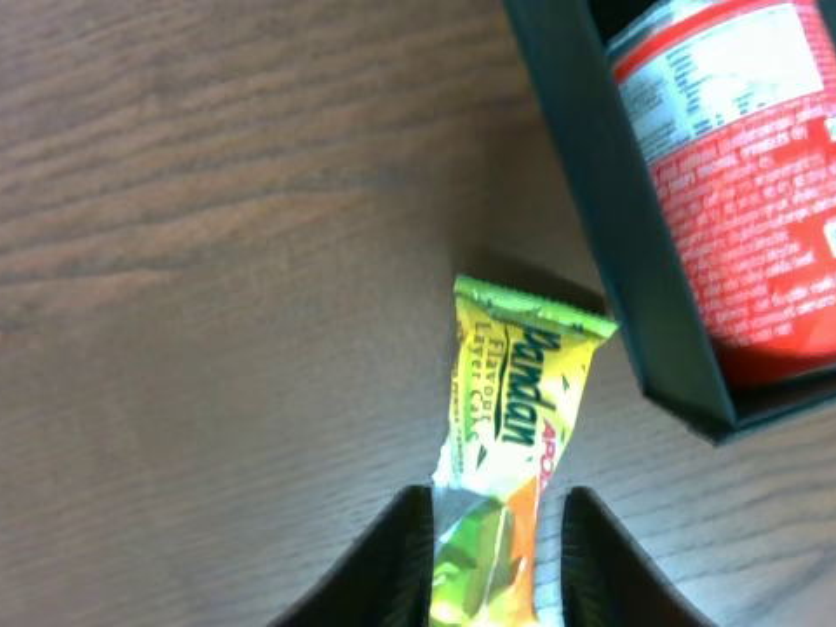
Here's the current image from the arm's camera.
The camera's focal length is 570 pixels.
Tell me the gap between the fingertips and the packet @ x=530, y=340. (in m)
0.098 meters
Is the red can @ x=786, y=223 further left than the gripper is?
no
how far do the fingers have to go forward to get to the red can @ x=786, y=223
(in m)
0.062 meters
